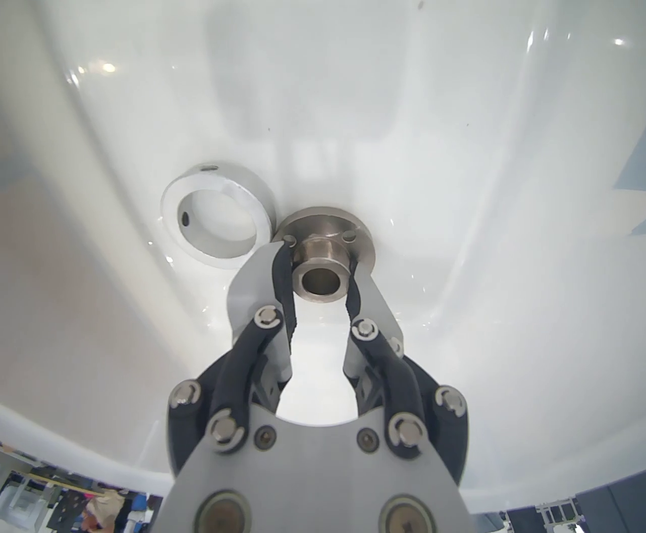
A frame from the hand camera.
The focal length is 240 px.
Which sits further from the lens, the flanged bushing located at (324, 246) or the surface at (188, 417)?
The flanged bushing located at (324, 246).
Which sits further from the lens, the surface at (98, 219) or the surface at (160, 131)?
The surface at (98, 219).
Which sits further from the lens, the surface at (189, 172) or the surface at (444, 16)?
The surface at (189, 172).
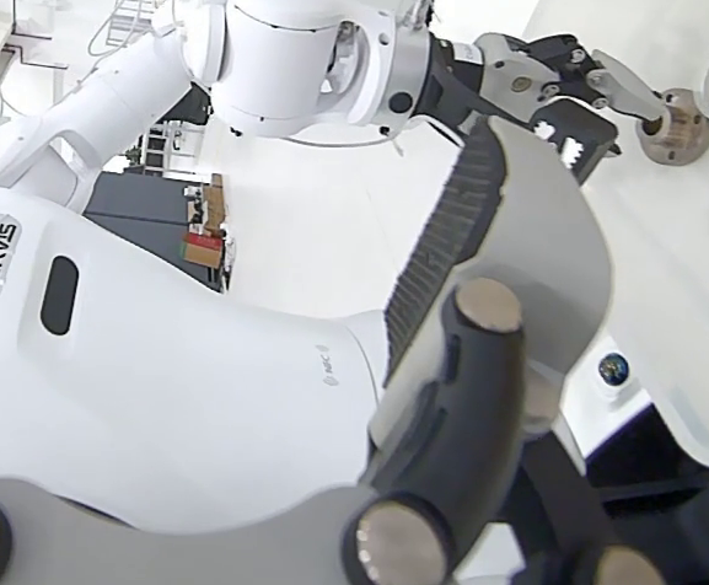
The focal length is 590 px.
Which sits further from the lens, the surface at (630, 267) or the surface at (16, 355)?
The surface at (630, 267).
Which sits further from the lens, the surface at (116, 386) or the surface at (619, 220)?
The surface at (619, 220).
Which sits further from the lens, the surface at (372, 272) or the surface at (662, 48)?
The surface at (372, 272).
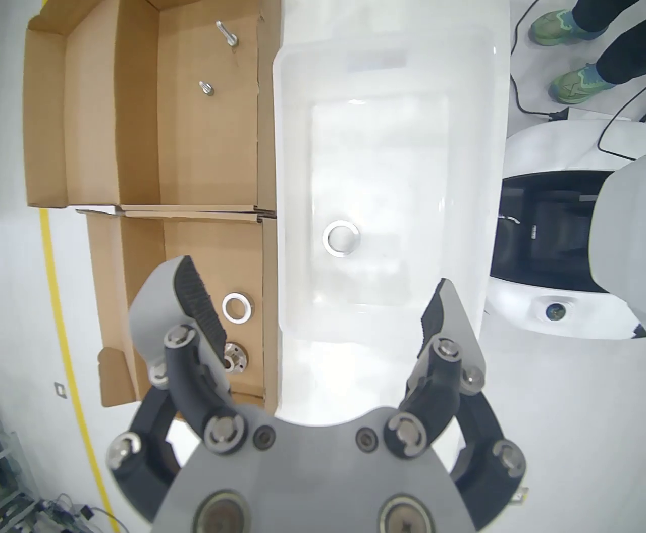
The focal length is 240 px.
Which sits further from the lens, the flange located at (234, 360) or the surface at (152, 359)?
The flange located at (234, 360).
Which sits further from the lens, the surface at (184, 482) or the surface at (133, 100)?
The surface at (133, 100).
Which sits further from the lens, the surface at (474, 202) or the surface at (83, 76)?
The surface at (83, 76).
